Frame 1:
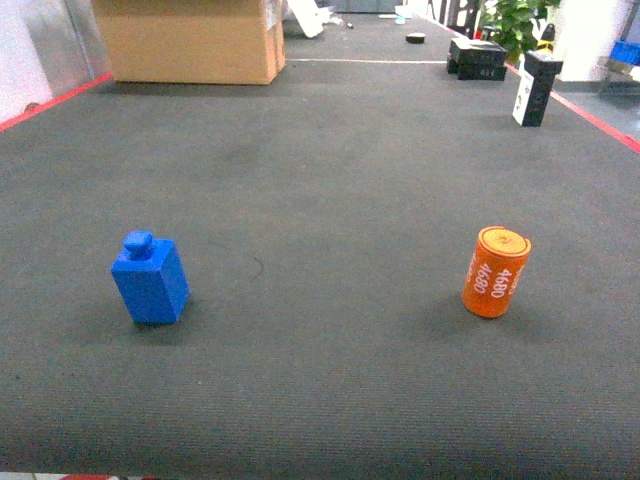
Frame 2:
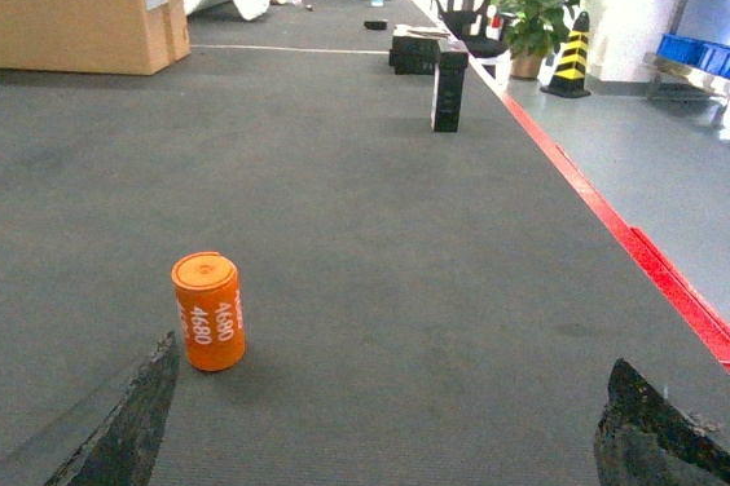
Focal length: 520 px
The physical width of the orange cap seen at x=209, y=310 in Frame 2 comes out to 4 centimetres.
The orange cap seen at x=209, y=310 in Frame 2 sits 36 centimetres from the camera.
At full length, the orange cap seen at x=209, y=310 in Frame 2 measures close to 9 centimetres.
